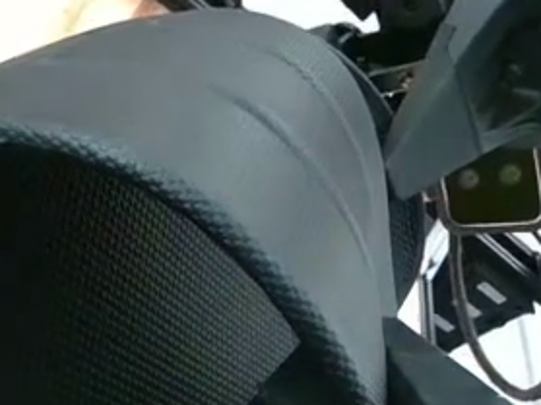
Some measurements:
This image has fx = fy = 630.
- How far from the camera would you say the spot at pixel (70, 14) is?
Options: 0.506 metres | 0.058 metres | 0.245 metres | 0.119 metres
- 0.506 metres
- Kindly provide the distance between the spot at pixel (107, 132) and the spot at pixel (326, 388).
Options: 0.039 metres | 0.004 metres | 0.018 metres | 0.009 metres
- 0.039 metres
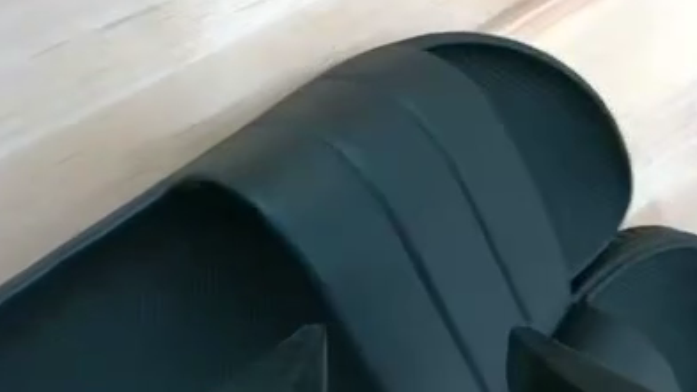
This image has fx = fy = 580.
- How far from the camera would you say the spot at pixel (45, 366) is?
Options: 0.074 metres | 0.145 metres
- 0.145 metres
- Kindly provide the distance between the spot at pixel (646, 194) and the spot at pixel (564, 355).
Options: 0.054 metres | 0.192 metres | 0.101 metres | 0.363 metres
- 0.192 metres
